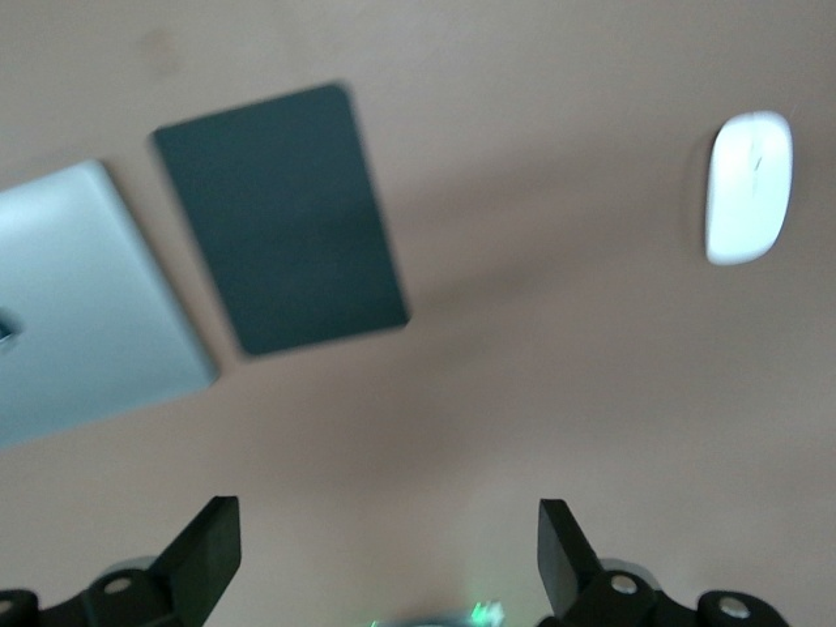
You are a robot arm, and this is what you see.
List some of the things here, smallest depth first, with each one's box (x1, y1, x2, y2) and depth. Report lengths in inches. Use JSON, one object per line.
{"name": "white computer mouse", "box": [705, 111, 793, 265], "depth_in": 15.2}
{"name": "black mouse pad", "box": [153, 85, 408, 354], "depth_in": 16.3}
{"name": "silver laptop", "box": [0, 161, 217, 448], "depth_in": 17.7}

